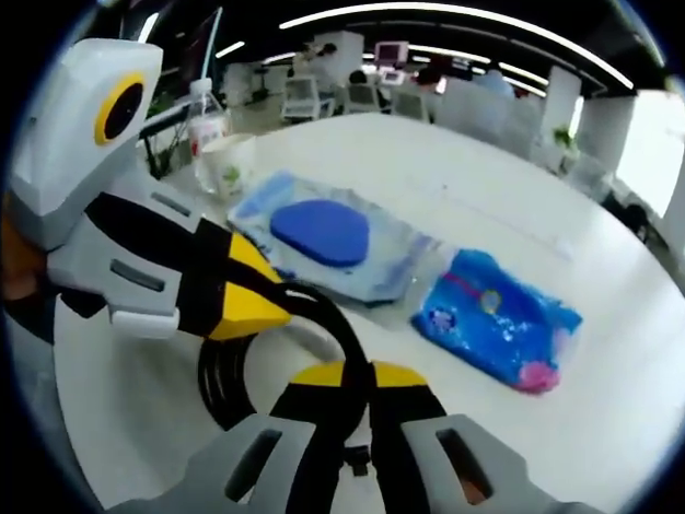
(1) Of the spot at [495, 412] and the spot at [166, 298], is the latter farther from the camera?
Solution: No
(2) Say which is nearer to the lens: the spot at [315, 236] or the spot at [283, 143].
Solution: The spot at [315, 236] is the nearer one.
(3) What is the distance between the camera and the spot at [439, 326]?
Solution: Roughly 149 mm.
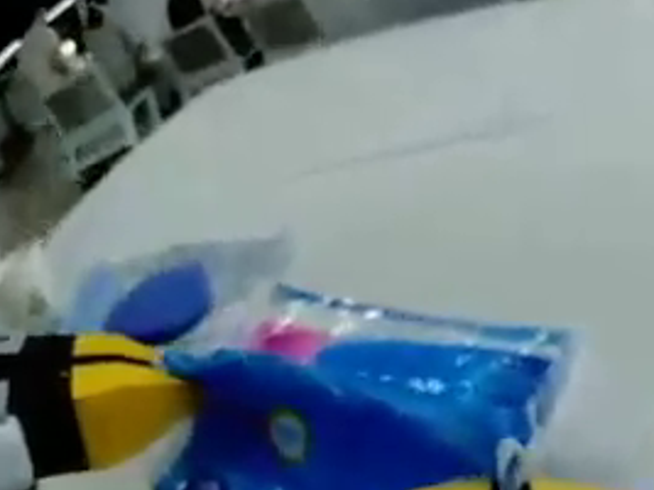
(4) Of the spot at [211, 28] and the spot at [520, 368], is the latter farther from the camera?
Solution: No
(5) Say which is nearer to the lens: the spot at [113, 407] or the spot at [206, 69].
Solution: The spot at [113, 407] is the nearer one.
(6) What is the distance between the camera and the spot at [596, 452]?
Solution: Roughly 167 mm.
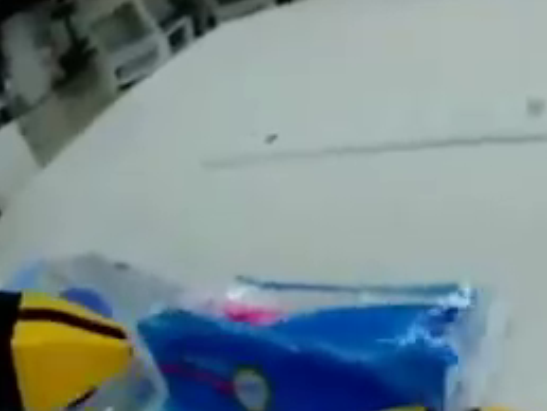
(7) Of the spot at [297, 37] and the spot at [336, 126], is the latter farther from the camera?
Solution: No
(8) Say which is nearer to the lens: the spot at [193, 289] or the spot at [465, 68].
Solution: The spot at [193, 289] is the nearer one.
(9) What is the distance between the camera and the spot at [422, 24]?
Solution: Roughly 465 mm.
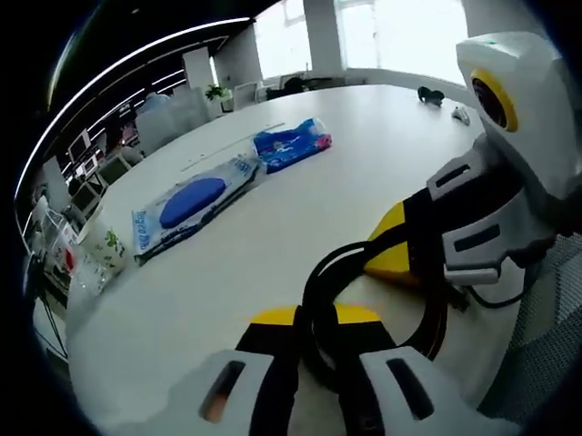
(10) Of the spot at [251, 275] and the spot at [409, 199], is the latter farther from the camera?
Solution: No
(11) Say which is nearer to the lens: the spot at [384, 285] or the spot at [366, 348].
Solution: The spot at [366, 348] is the nearer one.
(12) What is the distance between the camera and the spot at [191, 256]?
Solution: Roughly 177 mm.
